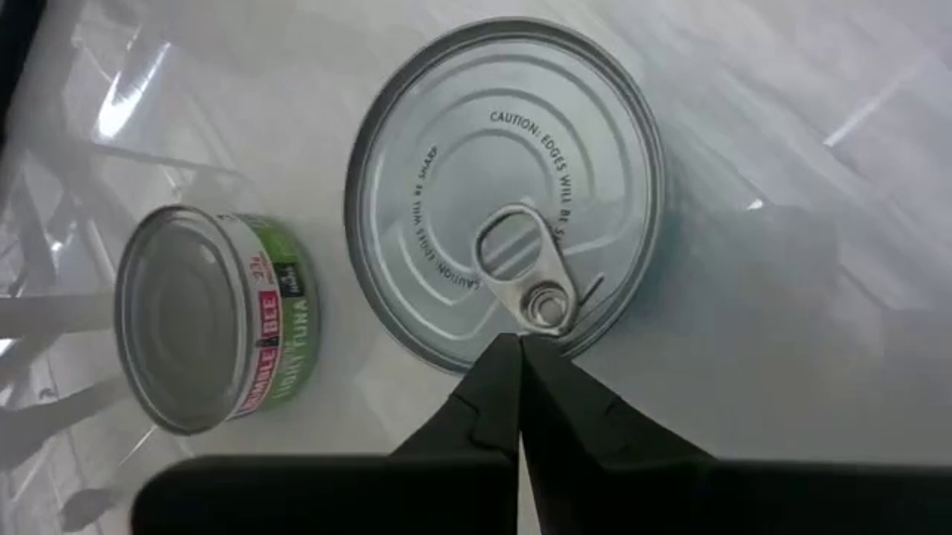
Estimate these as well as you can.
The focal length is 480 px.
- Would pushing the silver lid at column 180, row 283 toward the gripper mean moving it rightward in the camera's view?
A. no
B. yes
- B.
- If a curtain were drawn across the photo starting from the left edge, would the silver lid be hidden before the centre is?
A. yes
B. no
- A.
